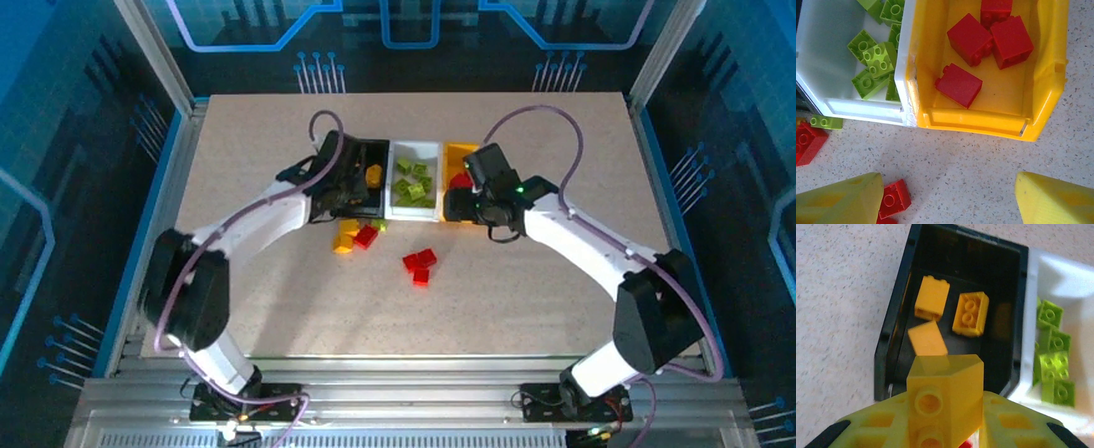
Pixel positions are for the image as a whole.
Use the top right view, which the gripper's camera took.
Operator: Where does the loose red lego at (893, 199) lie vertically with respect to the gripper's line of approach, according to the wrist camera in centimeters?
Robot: 10cm down
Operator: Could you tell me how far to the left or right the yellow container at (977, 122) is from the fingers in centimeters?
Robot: 3cm right
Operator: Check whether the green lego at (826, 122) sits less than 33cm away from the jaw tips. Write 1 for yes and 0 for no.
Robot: 1
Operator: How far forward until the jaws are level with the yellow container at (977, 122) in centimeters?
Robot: about 8cm
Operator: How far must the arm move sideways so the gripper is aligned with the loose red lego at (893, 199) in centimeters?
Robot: 6cm left
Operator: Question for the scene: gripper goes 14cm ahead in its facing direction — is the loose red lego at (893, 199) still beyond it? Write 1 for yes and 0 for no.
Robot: 0
